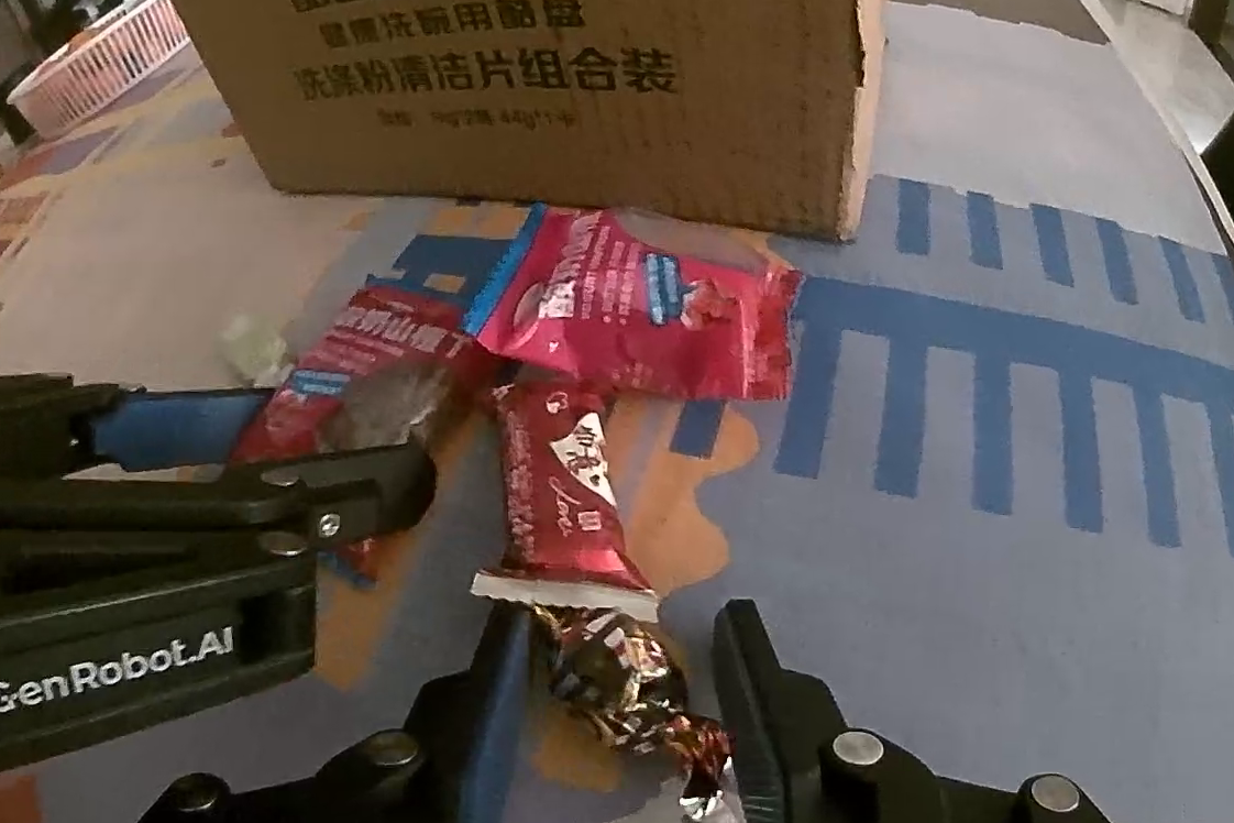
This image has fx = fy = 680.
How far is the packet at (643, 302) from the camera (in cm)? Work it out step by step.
Physical size ≈ 6.7 cm
Edge pixels: (491, 278), (787, 325)
Size in pixels = √((787 − 491)² + (325 − 278)²) = 300 px
Depth = focal length × physical size ÷ size in pixels = 680 × 6.7 ÷ 300 = 15.2 cm
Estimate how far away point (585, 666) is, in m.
0.106
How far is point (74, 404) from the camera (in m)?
0.115
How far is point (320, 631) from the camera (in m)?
0.140
